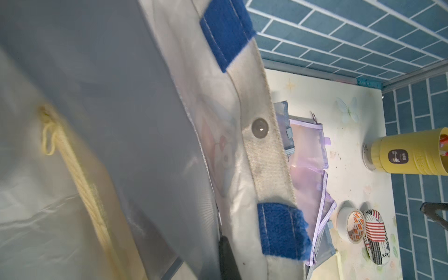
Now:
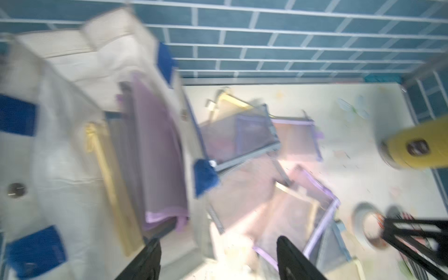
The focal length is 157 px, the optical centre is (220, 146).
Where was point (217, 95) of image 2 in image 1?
hidden
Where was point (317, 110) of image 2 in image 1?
[320, 109]
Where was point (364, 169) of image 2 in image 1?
[350, 170]
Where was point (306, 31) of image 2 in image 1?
[343, 16]
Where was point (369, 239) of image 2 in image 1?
[348, 233]
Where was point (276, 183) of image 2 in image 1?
hidden
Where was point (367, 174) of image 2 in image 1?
[351, 175]
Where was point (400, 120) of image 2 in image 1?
[379, 126]
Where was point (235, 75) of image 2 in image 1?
hidden
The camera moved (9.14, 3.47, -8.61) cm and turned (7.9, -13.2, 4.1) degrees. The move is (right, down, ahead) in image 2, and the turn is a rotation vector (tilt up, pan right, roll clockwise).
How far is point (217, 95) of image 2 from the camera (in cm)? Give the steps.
Match in image 1: hidden, so can't triangulate
Depth by eye ≈ 44.9 cm
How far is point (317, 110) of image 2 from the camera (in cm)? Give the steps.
Match in image 1: (320, 109)
Lens distortion: small
Without the rotation = (320, 109) rotated by (-7.9, 13.2, -4.1) degrees = (374, 117)
Disparity in x = 374 − 317 = 57 px
Pixels from centre = 374 − 220 = 154 px
Depth = (focal length × move right − pixels from centre × move ahead) ÷ disparity = (157 × 9.14 − 154 × (-8.61)) ÷ 57 = (1434.98 − (-1325.94)) ÷ 57 = 2760.92 ÷ 57 = 48.4 cm
